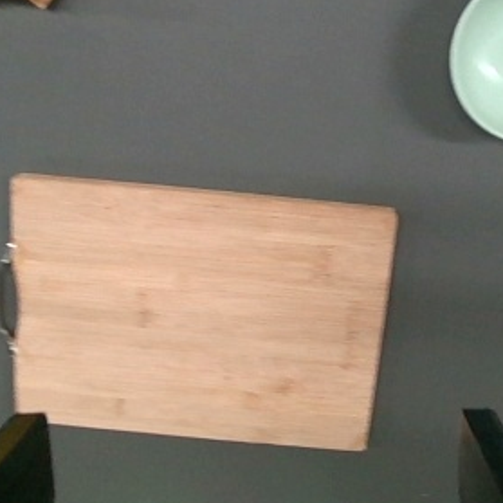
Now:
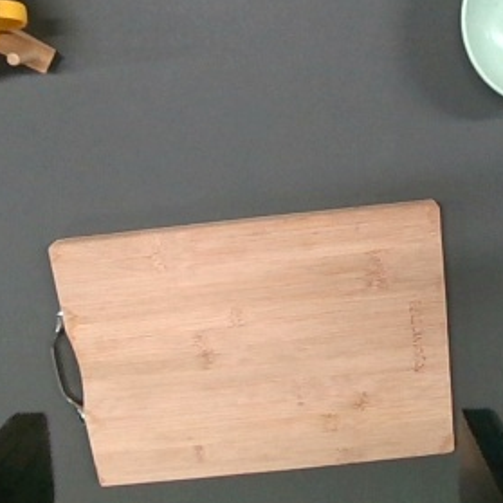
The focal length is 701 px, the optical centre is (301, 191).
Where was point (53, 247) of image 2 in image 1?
[16, 180]
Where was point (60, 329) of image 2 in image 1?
[8, 260]
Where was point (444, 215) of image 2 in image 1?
[401, 225]
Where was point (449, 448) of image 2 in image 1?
[361, 446]
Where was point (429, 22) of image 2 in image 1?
[423, 38]
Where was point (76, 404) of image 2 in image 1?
[8, 336]
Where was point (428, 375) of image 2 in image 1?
[353, 374]
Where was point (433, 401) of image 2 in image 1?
[354, 399]
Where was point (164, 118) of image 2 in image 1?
[151, 76]
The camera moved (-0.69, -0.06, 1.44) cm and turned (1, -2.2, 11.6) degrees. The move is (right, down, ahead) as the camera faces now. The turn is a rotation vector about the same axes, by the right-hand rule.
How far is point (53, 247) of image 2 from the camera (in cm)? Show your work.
Match in image 1: (16, 180)
Lens distortion: small
With the camera's turn undone = (16, 180) rotated by (-1, 2.2, -11.6) degrees = (51, 246)
Parallax in x = 51 − 53 = -2 px, too small to triangulate
Depth ≈ 59.2 cm
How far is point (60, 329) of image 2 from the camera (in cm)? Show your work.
Match in image 1: (8, 260)
Lens distortion: small
With the camera's turn undone = (8, 260) rotated by (-1, 2.2, -11.6) degrees = (59, 325)
Parallax in y = 325 − 329 = -4 px, too small to triangulate
Depth ≈ 62.1 cm
